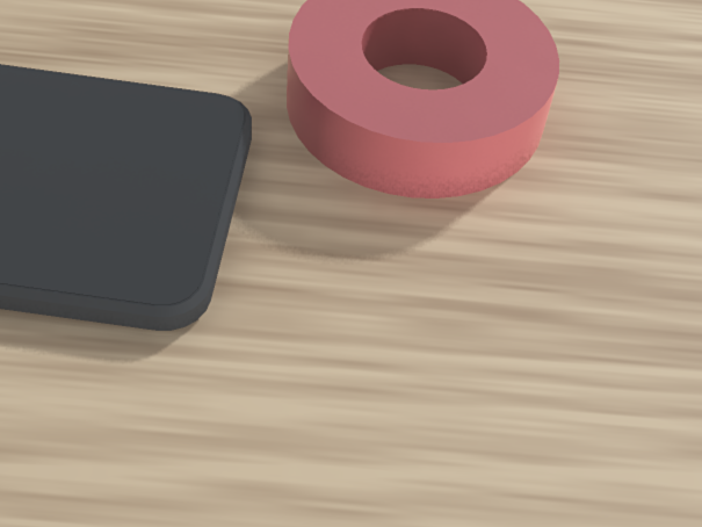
Looking at this photo, is the surface at x=399, y=150 farther from the camera than the surface at x=38, y=522?
yes
What's the distance between the surface at x=501, y=45 and the surface at x=484, y=222, in cm? A rough figure will do.
Looks like 5 cm.
Determine whether the surface at x=433, y=159 is located at a distance greater than 20 cm from the camera.
yes
Depth check: is the surface at x=501, y=45 in front of the surface at x=674, y=383 from the camera's point of view?
no
How far does the camera sit from the surface at x=484, y=222, in cm? A rough figure will do.
It's about 27 cm away.
The surface at x=433, y=159 and the surface at x=38, y=522: distance, in cm? A rough figure will do.
roughly 12 cm
